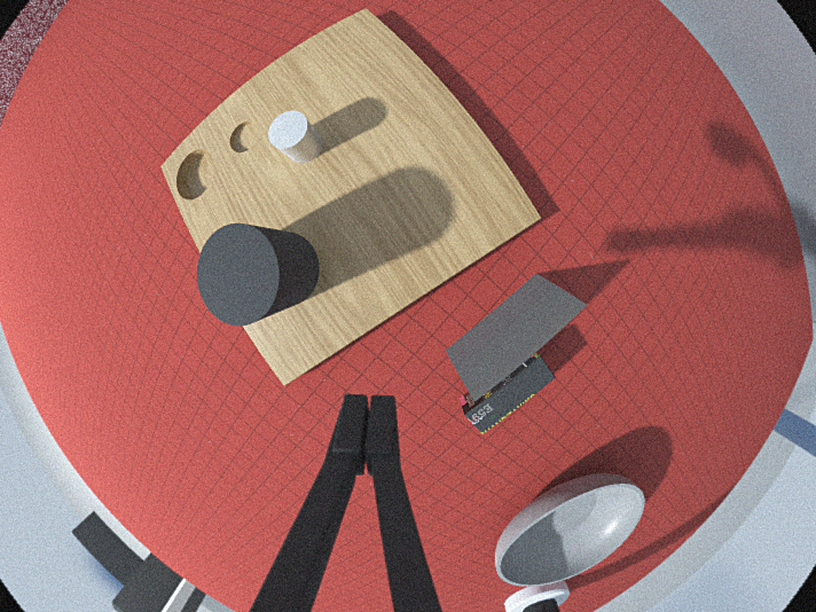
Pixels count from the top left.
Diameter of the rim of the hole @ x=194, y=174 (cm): 3.9
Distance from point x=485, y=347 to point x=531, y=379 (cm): 3.7
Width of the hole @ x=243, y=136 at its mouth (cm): 2.4
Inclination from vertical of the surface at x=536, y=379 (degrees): 90
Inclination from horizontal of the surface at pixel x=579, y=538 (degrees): 33
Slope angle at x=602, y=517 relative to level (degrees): 33
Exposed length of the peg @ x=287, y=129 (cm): 2.9
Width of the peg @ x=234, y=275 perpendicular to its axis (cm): 4.7
